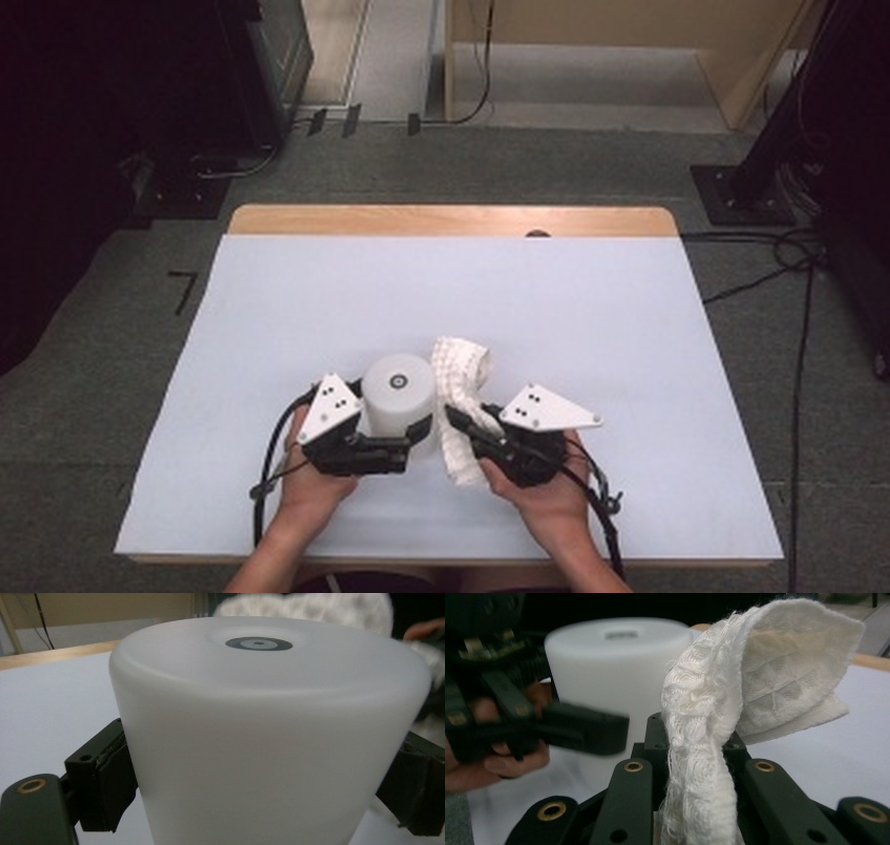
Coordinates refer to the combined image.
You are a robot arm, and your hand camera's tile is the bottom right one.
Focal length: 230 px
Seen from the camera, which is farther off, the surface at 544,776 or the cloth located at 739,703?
The surface at 544,776
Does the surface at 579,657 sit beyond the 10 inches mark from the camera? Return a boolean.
False
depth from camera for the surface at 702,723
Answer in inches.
3.0 inches
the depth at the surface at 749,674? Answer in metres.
0.115 metres
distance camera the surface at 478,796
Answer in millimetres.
239 millimetres
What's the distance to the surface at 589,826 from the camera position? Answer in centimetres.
6.3 centimetres
